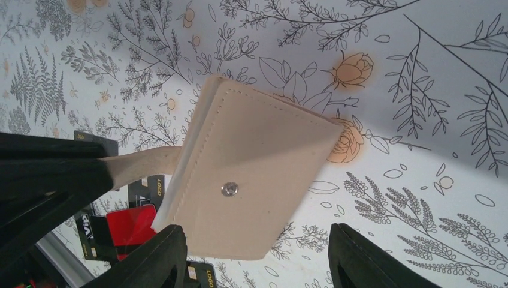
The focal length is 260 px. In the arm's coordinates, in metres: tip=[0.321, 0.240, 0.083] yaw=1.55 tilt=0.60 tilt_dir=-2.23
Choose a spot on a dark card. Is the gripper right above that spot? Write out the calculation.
Dark card: pixel (145, 190)
Where the gripper would land: (319, 189)
Gap right in the picture ≈ -0.168 m
Gap up in the picture ≈ -0.021 m
Picture right, in the arm's axes = (cos(yaw), sin(yaw)) = (cos(1.55), sin(1.55)) = (0.021, 1.000)
Picture up, in the arm's axes = (-sin(yaw), cos(yaw)) = (-1.000, 0.021)
Move = gap right × picture right + gap up × picture up = -0.168 × (0.021, 1.000) + (-0.021) × (-1.000, 0.021) = (0.017, -0.168) m
Goal = tip + move = (0.321, 0.240) + (0.017, -0.168) = (0.338, 0.072) m
Length of the move = √(0.017² + (-0.168)²) = 0.169 m
Lined up (within 0.02 m)? 0.169 ≥ 0.02, so no
